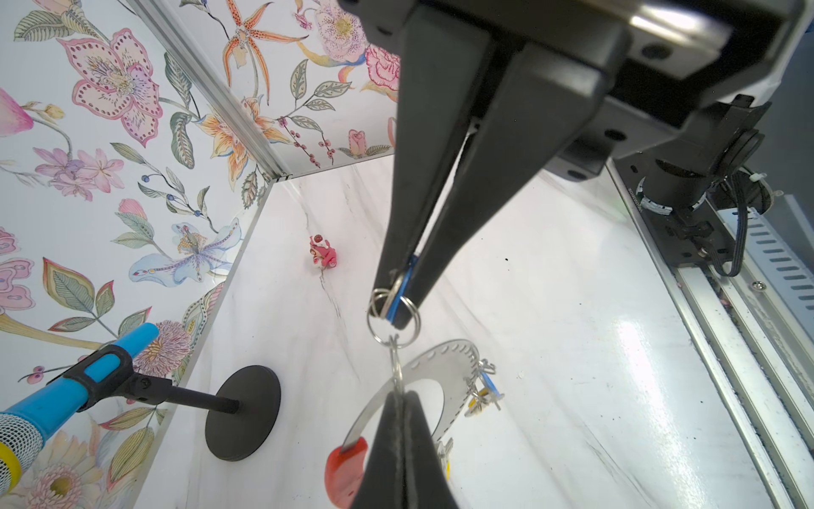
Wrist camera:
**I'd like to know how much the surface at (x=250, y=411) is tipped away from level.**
8°

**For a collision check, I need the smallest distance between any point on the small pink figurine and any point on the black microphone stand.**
16.8 cm

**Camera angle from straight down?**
38°

